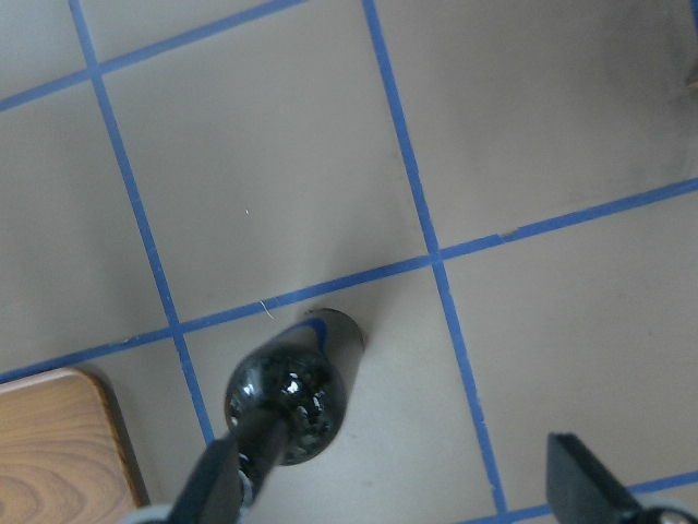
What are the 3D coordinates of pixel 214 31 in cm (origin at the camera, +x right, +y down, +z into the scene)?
(-11.7, -19.8, 43.4)

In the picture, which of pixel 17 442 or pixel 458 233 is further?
pixel 17 442

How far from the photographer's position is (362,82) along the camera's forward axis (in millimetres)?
425

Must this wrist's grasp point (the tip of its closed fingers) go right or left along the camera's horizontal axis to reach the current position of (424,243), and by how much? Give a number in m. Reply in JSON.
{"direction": "right", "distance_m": 0.051}

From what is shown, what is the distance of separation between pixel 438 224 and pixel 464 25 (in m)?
0.162

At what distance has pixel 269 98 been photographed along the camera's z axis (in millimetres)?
435

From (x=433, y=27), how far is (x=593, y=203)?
0.195m

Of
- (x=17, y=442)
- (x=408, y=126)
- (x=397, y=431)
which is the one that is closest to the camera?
(x=408, y=126)

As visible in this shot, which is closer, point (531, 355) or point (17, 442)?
point (531, 355)

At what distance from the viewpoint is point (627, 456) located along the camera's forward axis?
0.433 meters

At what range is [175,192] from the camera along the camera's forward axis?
0.452 meters

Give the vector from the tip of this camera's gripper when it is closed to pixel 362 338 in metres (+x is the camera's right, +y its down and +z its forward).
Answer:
(-0.002, 0.010, 0.287)

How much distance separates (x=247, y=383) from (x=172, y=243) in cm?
21.6

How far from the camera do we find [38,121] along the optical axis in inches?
18.08

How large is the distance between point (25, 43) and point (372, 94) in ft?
1.041

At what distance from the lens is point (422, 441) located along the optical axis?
0.451 m

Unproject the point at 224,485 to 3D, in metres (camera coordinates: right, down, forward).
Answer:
(-0.033, 0.057, 0.130)

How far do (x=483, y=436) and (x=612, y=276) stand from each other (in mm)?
174

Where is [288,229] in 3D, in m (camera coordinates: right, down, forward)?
(-0.055, -0.028, 0.445)

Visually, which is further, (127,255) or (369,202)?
(127,255)

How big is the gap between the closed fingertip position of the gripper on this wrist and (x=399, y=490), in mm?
334

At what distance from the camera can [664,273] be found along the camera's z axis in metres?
0.415

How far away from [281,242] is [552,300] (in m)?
0.236

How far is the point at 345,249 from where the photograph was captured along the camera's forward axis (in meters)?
0.441

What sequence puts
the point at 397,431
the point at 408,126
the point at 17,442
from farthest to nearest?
the point at 17,442, the point at 397,431, the point at 408,126

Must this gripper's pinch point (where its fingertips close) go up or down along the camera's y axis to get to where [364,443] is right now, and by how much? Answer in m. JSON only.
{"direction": "down", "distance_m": 0.106}

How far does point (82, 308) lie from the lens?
0.473 metres
